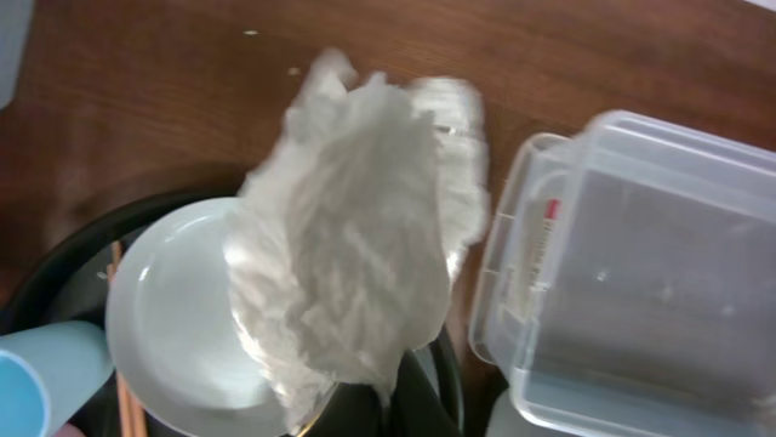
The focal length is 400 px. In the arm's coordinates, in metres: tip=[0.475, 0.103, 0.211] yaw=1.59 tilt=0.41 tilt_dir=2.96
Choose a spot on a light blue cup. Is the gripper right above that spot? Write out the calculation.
Light blue cup: pixel (55, 358)
Where the gripper would land: (362, 254)
Offset right in the picture ≈ -0.190 m
Offset up in the picture ≈ -0.056 m
Picture right, in the arm's axes = (cos(yaw), sin(yaw)) = (cos(1.59), sin(1.59)) = (-0.019, 1.000)
Picture up, in the arm's axes = (-sin(yaw), cos(yaw)) = (-1.000, -0.019)
Move = offset right · picture right + offset up · picture up = -0.190 · (-0.019, 1.000) + (-0.056) · (-1.000, -0.019) = (0.060, -0.189) m
New position = tip + move = (0.475, 0.103) + (0.060, -0.189) = (0.535, -0.086) m
Length of the move = √(0.060² + (-0.189)²) = 0.198 m
Lined up (within 0.02 m)? 0.198 ≥ 0.02, so no
